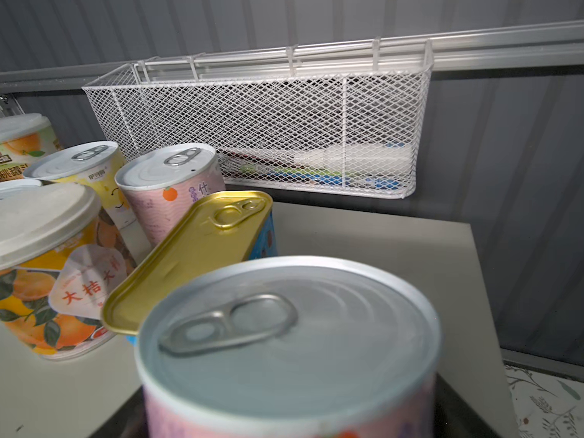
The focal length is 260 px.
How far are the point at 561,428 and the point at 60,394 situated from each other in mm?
588

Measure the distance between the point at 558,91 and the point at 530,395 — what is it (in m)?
0.419

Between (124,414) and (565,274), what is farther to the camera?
(565,274)

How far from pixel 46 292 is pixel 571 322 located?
2.099 ft

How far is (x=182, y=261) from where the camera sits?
0.435ft

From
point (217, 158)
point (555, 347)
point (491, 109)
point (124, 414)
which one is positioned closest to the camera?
point (124, 414)

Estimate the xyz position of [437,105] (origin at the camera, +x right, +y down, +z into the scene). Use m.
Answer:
(0.174, -0.128, 0.303)

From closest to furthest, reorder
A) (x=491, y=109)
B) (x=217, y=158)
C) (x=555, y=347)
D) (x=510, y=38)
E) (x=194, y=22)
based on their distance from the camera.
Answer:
1. (x=217, y=158)
2. (x=510, y=38)
3. (x=491, y=109)
4. (x=194, y=22)
5. (x=555, y=347)

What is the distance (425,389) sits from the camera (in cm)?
5.5

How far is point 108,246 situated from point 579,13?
1.373 feet

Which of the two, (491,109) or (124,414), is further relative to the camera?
(491,109)

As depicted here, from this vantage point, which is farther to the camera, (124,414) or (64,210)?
(64,210)

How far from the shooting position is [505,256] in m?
0.379

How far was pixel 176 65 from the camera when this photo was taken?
1.194 feet

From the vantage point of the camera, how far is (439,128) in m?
0.316

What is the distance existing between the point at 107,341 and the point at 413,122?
26.5 centimetres

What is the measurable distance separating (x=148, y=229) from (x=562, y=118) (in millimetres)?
419

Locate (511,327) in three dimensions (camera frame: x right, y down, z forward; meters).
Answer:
(0.386, 0.178, 0.448)

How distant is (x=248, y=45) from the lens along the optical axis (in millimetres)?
338

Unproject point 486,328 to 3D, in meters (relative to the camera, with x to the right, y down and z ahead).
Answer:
(0.102, 0.054, 0.134)

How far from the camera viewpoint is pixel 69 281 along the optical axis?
13.6 cm

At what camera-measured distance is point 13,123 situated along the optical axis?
266mm

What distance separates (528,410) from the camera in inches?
15.20
